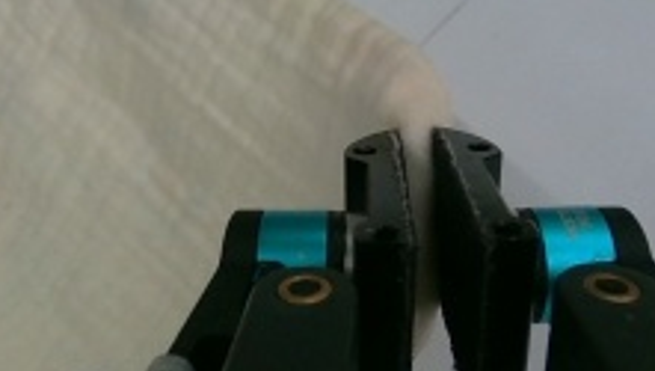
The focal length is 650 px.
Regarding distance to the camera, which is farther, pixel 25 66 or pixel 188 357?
pixel 25 66

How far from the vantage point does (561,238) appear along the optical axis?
0.261 ft

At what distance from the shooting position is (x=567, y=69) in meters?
0.17

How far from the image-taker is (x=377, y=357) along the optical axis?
0.08 m

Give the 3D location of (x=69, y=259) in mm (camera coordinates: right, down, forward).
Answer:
(-68, 20, 174)

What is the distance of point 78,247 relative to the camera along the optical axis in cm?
17.6

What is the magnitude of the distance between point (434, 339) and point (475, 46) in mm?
85

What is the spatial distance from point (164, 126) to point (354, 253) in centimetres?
11.6

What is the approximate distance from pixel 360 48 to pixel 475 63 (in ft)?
0.17

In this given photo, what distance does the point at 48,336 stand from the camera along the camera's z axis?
16.5cm

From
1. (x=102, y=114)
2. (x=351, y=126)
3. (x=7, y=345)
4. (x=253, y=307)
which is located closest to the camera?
(x=253, y=307)

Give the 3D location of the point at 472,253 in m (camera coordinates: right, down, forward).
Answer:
(0.019, 0.009, 0.082)

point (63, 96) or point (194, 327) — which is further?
point (63, 96)

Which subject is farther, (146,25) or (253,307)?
(146,25)

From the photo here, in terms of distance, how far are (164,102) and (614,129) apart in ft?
0.40

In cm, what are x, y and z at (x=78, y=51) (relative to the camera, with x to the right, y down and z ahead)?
(-7.6, -4.1, 19.7)

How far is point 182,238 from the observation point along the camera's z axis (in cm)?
17.0

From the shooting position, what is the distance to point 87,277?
0.560 ft

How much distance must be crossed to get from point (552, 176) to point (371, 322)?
0.10 metres

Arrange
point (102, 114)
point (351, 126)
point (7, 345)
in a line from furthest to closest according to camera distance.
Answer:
point (102, 114) > point (7, 345) > point (351, 126)

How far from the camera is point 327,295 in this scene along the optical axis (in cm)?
7.0

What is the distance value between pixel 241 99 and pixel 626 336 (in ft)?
0.41

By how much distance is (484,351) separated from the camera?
79 mm
